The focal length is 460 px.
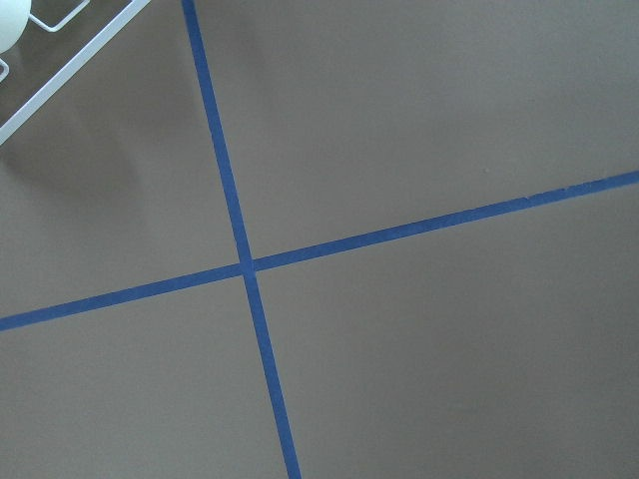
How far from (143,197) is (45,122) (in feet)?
0.32

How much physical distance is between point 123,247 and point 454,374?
0.28 m

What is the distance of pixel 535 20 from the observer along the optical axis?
37.9cm

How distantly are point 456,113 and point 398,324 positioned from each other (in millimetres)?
177

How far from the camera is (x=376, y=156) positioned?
373 mm

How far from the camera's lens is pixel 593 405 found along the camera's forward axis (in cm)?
37.4

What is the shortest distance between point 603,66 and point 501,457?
1.082 feet

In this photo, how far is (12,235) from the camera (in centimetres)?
36.5

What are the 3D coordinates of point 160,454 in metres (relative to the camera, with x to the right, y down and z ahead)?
(-0.125, 0.167, 0.364)

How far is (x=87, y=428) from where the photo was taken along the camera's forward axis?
36.3cm

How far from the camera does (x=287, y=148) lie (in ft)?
1.22

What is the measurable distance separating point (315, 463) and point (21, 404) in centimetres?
23.5

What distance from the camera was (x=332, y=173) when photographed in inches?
14.66

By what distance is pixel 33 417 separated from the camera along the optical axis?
36.2cm

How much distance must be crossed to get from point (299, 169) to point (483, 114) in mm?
156

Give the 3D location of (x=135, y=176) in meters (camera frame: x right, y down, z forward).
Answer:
(-0.146, -0.052, 0.368)

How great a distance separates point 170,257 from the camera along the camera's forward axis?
0.37 meters

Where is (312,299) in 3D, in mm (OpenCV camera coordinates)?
(-6, 46, 370)
